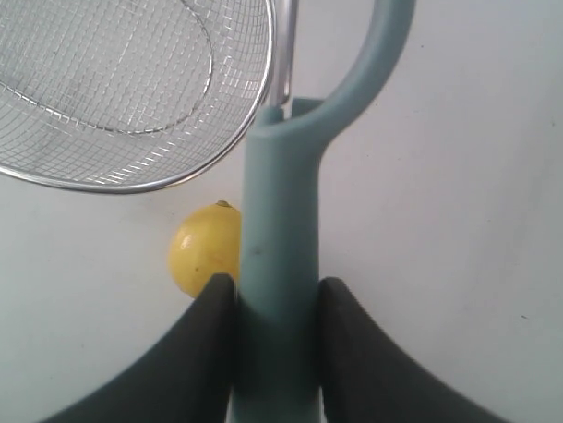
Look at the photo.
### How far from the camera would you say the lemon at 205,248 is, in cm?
Depth: 29.2 cm.

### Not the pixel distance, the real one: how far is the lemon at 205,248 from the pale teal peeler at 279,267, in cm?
It's about 19.4 cm.

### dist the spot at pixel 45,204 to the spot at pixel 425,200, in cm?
Just about 28.5 cm.

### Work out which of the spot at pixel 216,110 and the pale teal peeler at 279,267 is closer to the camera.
The pale teal peeler at 279,267 is nearer the lens.

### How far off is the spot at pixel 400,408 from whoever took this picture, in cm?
Around 6.6 cm.

